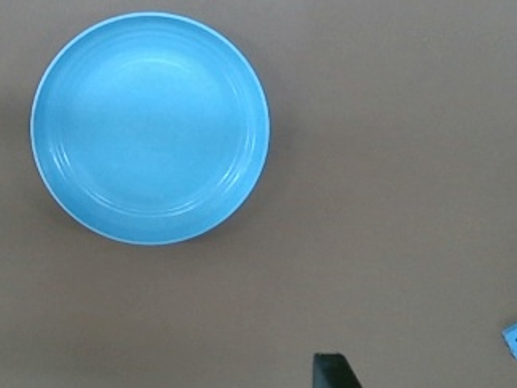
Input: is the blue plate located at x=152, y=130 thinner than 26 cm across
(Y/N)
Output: Y
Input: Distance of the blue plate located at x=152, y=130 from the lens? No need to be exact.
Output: 53 cm
